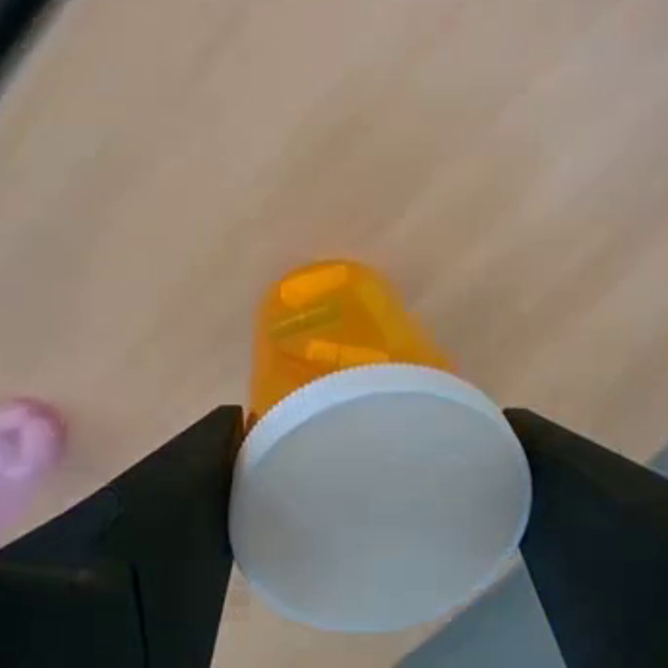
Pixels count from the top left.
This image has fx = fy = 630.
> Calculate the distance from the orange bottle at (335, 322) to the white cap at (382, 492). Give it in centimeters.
5.8 cm
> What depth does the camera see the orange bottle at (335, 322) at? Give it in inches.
5.6 in
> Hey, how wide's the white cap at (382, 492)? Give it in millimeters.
43 mm
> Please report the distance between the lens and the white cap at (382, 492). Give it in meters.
0.090 m
